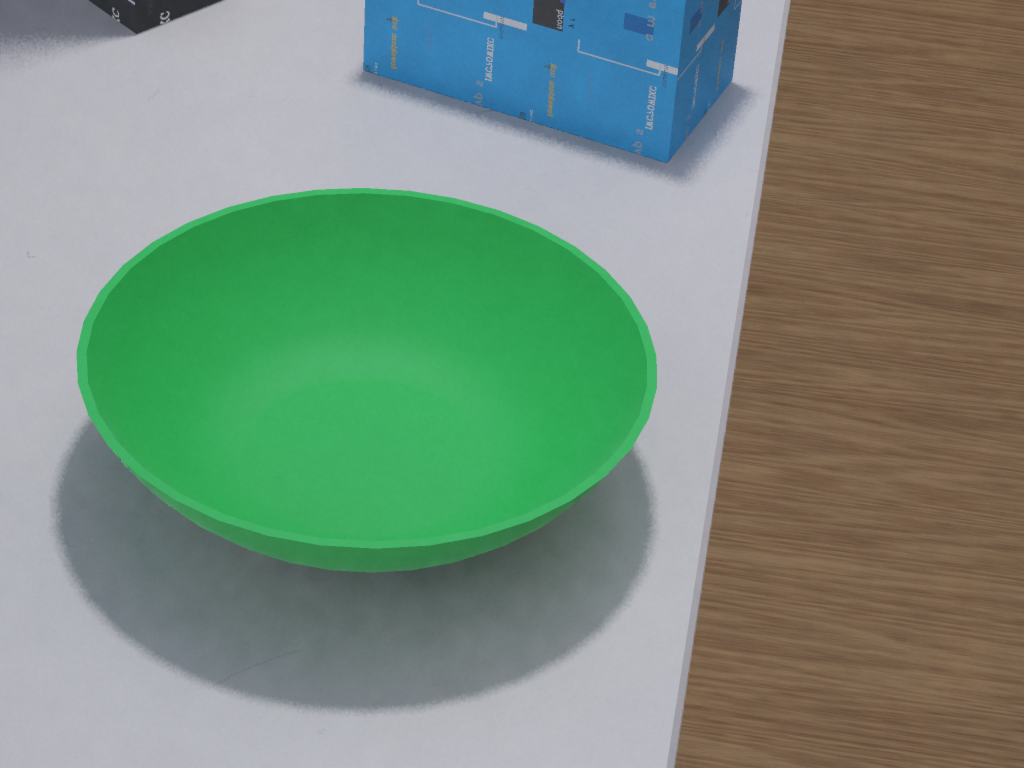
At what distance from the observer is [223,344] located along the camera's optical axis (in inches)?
35.26

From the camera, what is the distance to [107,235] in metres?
0.96

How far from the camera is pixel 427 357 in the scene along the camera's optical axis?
90.9cm

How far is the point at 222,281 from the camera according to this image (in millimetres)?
900

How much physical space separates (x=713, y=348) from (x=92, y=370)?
0.695 feet

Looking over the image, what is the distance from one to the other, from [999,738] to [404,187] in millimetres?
1121

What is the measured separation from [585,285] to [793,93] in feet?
5.85

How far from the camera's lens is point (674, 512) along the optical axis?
867 mm

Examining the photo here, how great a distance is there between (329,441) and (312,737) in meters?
0.12

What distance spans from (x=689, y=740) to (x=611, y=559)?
115.2cm

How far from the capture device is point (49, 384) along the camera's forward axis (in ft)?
2.95

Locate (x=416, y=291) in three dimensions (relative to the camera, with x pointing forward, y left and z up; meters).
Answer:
(0.915, 0.031, 0.030)

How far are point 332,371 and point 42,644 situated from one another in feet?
0.48

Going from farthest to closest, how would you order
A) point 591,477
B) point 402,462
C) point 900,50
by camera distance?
point 900,50
point 402,462
point 591,477

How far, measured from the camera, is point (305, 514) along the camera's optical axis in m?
0.85

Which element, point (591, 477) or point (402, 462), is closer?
point (591, 477)

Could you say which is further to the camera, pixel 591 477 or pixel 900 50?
pixel 900 50

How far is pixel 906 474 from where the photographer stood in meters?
2.22

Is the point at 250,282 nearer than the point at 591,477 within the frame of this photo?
No

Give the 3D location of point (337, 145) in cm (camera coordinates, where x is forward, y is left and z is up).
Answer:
(101.2, 6.2, 8.5)

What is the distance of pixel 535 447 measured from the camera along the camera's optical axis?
87.5 centimetres

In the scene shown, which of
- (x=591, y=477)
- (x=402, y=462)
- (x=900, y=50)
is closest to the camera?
(x=591, y=477)

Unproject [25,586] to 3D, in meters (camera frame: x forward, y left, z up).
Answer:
(0.825, 0.141, -0.059)
